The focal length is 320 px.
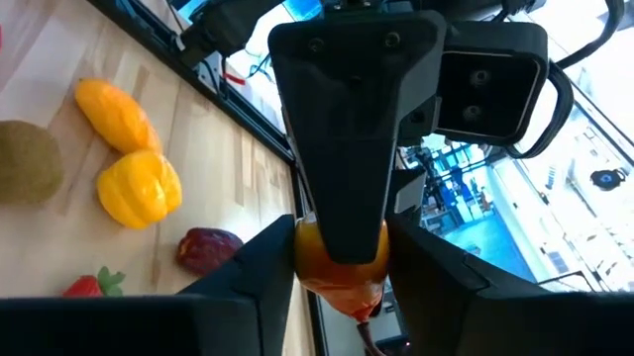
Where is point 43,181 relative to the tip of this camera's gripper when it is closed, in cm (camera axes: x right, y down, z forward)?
(-23.7, -1.4, 15.6)

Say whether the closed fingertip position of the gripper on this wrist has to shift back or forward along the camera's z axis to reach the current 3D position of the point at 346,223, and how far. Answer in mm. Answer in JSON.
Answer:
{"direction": "back", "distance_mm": 24}

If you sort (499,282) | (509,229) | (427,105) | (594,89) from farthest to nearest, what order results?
(509,229), (594,89), (427,105), (499,282)

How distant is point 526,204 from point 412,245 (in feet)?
16.11

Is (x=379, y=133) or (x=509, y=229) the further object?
(x=509, y=229)

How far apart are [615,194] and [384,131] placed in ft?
15.95

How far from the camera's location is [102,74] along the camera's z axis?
0.42 m

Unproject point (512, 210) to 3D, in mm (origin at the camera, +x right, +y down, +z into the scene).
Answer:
(2602, 449, 4244)

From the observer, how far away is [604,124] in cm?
361.7

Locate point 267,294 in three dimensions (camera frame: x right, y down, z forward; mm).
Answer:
(-10, 25, 69)

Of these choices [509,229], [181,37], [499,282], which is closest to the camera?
[499,282]

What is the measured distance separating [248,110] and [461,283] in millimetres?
702

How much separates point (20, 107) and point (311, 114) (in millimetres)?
364

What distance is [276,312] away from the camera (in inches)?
3.09

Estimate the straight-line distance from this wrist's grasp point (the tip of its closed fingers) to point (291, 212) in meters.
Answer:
0.63

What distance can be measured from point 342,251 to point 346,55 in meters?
0.06

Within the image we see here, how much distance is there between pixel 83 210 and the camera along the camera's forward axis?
32.7 cm

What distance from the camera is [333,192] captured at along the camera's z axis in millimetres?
88

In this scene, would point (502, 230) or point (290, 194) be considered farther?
point (502, 230)

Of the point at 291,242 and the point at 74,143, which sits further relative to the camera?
the point at 74,143

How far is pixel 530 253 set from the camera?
4075 millimetres

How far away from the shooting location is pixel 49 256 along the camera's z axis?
284 millimetres

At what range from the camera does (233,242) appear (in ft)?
1.37

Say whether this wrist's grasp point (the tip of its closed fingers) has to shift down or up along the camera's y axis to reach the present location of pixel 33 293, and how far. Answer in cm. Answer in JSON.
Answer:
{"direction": "down", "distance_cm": 7.8}

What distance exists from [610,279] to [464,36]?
4859 mm

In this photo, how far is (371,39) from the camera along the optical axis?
10.0 cm

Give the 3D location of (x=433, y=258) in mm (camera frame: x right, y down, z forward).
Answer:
(26, 18, 72)
